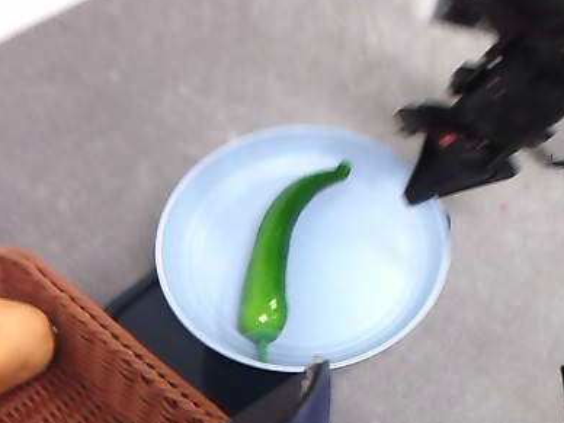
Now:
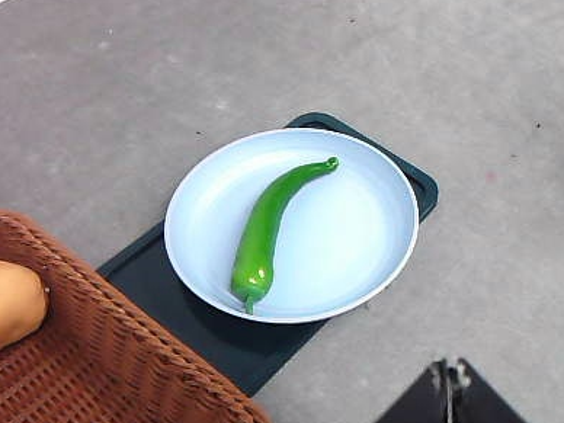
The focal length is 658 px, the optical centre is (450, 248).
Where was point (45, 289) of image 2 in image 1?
[53, 330]
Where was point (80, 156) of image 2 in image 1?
[90, 189]
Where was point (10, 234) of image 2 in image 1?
[18, 273]
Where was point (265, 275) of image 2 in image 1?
[277, 312]
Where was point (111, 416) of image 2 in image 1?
out of view
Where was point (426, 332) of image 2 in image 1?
[439, 370]
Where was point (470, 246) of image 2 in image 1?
[483, 280]
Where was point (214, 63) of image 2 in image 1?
[225, 94]
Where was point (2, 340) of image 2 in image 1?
[8, 382]
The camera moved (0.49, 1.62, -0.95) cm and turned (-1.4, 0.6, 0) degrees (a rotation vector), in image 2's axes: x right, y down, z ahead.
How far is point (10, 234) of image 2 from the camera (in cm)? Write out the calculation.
Same point in image 1: (18, 273)
Lens distortion: small
With the camera's turn undone = (18, 273) rotated by (1.4, -0.6, 0) degrees = (8, 257)
Disparity in y = 257 − 234 = 23 px
Pixels from centre = 257 − 248 = 9 px
Depth = (focal length × move down − pixels from centre × move ahead) ÷ disparity = (658 × 1.62 − 9 × (-0.95)) ÷ 23 = (1065.96 − (-8.55)) ÷ 23 = 1074.51 ÷ 23 = 46.7 cm
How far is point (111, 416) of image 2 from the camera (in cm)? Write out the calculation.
Same point in image 1: out of view, so can't triangulate
Depth ≈ 44.6 cm
